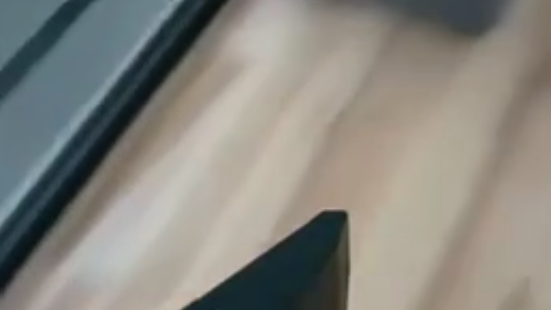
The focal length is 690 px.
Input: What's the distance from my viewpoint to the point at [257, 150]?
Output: 17.8 inches
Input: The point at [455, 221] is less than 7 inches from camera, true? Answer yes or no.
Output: No
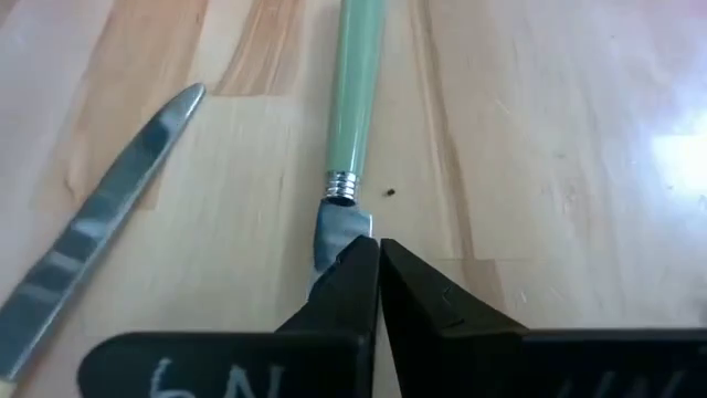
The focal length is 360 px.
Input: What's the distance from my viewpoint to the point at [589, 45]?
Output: 5.0 inches
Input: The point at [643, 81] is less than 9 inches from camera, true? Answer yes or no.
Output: Yes
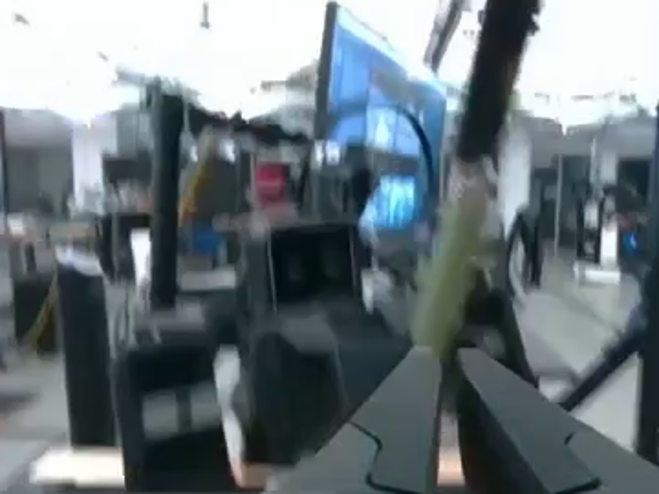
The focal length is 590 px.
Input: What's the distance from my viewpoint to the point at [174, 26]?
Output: 162.3 inches
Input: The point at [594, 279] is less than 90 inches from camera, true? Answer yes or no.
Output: No
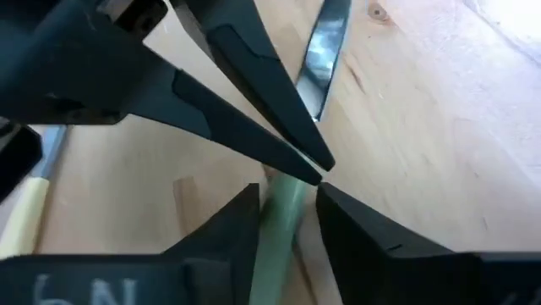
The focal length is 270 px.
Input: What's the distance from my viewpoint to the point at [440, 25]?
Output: 4.8 inches
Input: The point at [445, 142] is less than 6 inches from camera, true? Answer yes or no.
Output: Yes
